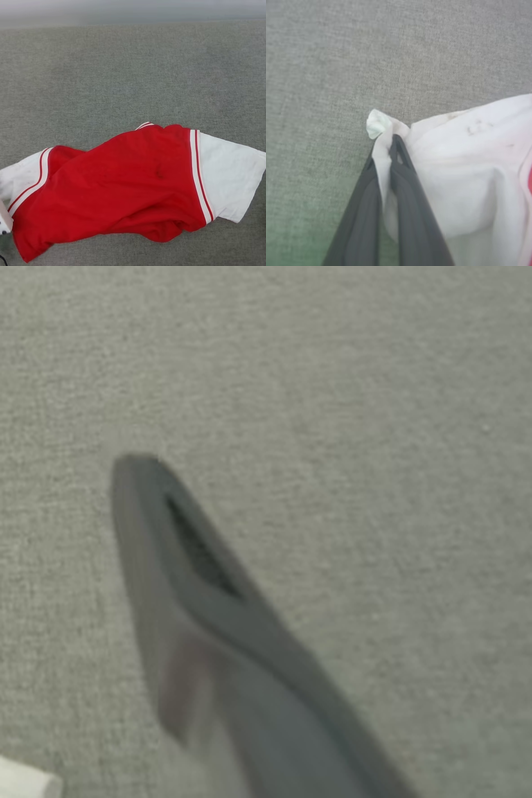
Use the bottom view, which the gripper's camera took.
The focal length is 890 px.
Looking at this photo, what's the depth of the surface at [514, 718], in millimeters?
Somewhere near 228 millimeters.
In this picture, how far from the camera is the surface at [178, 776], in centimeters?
Roughly 20.7 centimeters.
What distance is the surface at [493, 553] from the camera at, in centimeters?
The depth is 25.9 centimeters.
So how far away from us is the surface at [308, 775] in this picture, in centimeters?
Somewhere near 7.8 centimeters.
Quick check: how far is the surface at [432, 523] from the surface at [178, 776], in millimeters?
About 100 millimeters, straight-line.
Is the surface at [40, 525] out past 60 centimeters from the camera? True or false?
false
